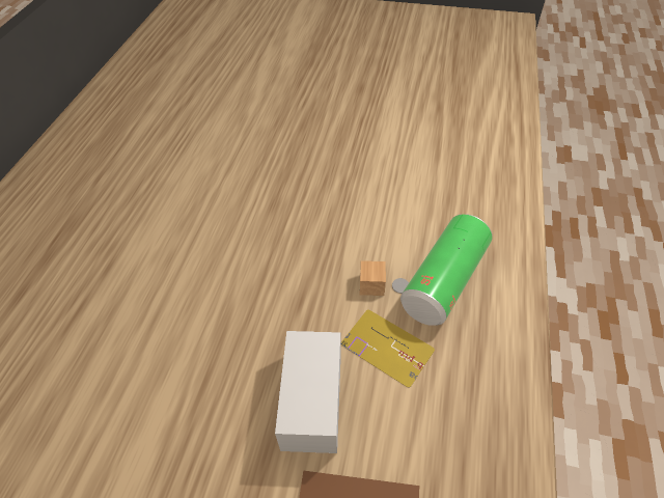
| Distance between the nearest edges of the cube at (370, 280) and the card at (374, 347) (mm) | 20 millimeters |
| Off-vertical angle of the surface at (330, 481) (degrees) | 90° |
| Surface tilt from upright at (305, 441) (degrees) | 0° |
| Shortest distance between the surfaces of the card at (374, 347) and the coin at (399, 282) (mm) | 38 millimeters |
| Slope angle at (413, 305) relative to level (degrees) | 90° |
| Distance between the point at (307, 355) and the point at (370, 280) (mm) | 121 millimeters |
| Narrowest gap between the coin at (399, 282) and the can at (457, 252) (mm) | 12 millimeters |
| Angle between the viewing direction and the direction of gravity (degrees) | 39° |
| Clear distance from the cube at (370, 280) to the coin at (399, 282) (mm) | 9 millimeters |
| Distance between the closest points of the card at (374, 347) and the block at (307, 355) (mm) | 10 millimeters |
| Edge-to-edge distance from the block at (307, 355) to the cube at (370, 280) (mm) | 78 millimeters |
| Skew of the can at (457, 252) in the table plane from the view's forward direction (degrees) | 34° |
